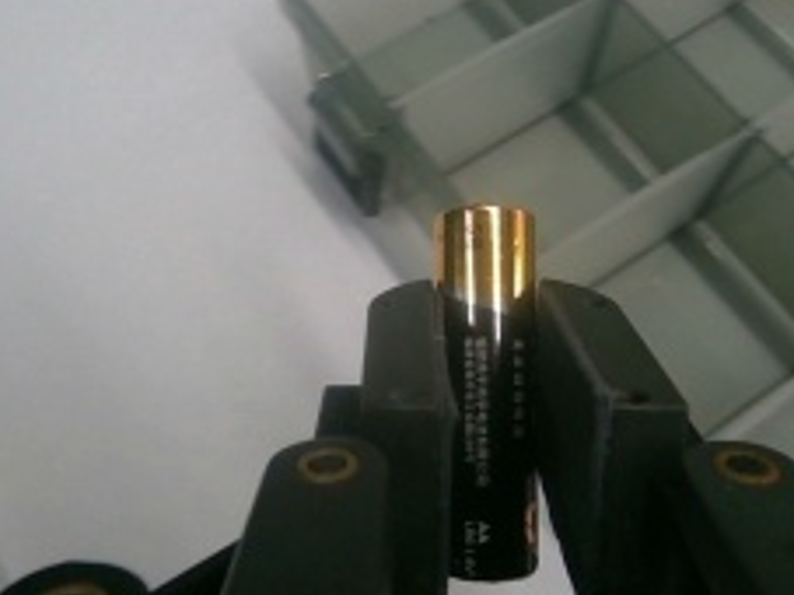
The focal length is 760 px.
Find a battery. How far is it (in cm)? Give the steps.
Position in the image: (484, 404)
Opposite edges: (487, 208), (487, 579)
Size in pixels = 579 - 208 = 371 px
True size ~ 4.4 cm
Distance = focal length * true size / size in pixels = 760 * 4.4 / 371 = 9.0 cm
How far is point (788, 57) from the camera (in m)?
0.22
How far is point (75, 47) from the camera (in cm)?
22.6
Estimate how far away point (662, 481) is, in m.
0.07
